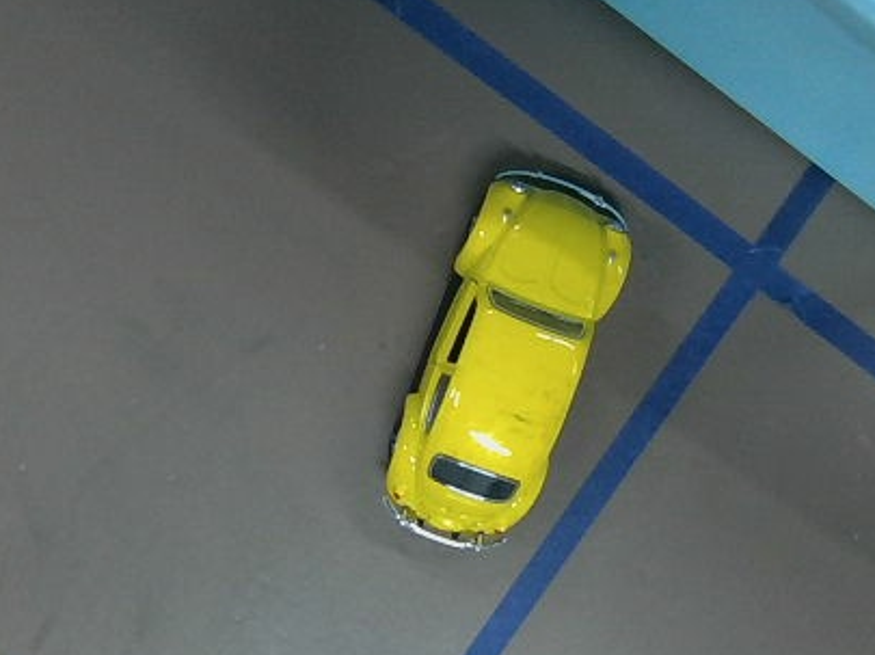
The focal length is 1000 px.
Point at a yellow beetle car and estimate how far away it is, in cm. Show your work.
Location: (543, 260)
Edge pixels: (432, 539), (574, 184)
Apparent size = √((574 - 432)² + (539 - 184)²) = 382 px
Physical size ≈ 11.7 cm
Depth = focal length × physical size / apparent size = 1000 × 11.7 / 382 = 30.6 cm
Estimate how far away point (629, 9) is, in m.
0.29
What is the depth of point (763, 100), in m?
0.29
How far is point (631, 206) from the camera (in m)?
0.31
